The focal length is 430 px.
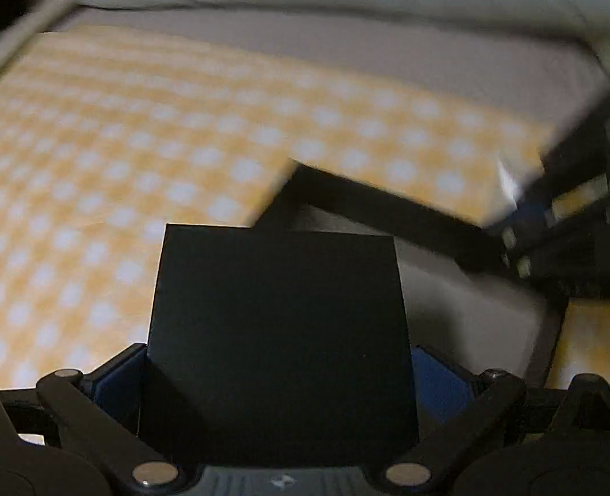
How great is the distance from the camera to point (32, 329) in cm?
29.5

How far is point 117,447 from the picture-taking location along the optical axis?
65mm

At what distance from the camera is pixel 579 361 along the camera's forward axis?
22.9 cm

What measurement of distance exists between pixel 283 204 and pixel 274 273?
11.3 centimetres

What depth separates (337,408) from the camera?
0.123 metres

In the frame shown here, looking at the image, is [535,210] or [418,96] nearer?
[535,210]

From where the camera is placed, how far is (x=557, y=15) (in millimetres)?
334

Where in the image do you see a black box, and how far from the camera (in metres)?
[279, 336], 0.135 metres

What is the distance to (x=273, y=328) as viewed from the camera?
0.136 metres

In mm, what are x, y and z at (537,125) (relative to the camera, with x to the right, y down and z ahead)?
(211, -109, 335)

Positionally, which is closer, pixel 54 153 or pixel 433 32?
pixel 54 153

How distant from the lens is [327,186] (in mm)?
254

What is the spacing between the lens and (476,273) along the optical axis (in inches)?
9.71

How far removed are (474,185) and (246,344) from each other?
0.807 ft

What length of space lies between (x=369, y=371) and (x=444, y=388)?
25mm

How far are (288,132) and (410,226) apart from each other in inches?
6.68

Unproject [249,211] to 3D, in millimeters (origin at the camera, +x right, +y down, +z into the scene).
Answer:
(-43, -28, 327)

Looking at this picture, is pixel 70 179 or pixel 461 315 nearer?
pixel 461 315
